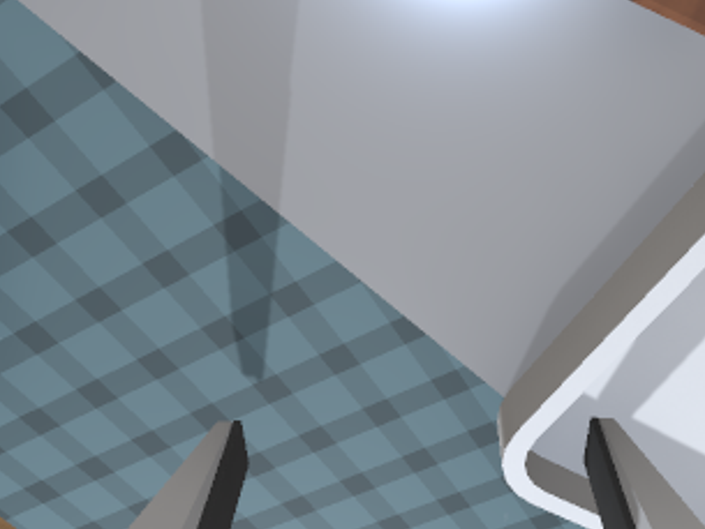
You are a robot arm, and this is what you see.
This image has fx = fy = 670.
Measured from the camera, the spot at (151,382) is 16.7 centimetres away.
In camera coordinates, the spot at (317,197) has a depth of 13.5 centimetres.
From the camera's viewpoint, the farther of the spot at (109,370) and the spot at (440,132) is the spot at (109,370).
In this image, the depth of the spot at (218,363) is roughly 16.2 centimetres.
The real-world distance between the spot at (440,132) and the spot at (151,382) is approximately 9.3 centimetres.
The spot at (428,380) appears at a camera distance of 15.8 centimetres.
